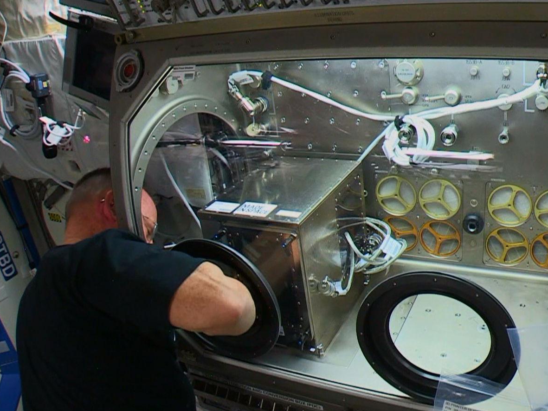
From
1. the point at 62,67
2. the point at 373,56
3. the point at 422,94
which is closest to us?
the point at 373,56

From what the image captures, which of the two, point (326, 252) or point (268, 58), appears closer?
point (268, 58)

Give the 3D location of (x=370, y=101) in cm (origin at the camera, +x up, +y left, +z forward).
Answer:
(47, -44, 246)

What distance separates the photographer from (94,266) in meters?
1.78

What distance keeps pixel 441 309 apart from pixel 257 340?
822 millimetres

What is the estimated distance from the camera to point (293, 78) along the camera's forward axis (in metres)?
2.60

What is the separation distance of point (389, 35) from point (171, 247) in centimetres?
140

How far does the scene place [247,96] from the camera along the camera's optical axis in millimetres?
2709

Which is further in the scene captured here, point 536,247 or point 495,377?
point 536,247

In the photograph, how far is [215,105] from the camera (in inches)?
105

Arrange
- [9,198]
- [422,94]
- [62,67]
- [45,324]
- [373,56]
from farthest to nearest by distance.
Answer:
[9,198], [62,67], [422,94], [45,324], [373,56]

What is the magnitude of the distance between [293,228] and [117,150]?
0.76 metres

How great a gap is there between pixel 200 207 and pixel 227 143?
361 millimetres

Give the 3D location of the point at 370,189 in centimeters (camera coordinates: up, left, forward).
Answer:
(8, -46, 261)

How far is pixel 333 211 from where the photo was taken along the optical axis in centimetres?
237

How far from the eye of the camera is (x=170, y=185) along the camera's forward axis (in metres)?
2.81

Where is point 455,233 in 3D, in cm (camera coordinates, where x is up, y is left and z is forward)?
(-13, -84, 251)

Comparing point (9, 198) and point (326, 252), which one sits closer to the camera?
point (326, 252)

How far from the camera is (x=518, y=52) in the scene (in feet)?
4.60

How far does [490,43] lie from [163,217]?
1878 mm

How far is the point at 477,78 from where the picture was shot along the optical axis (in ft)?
7.14

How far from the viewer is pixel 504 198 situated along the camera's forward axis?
7.65 feet

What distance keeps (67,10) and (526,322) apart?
7.85ft
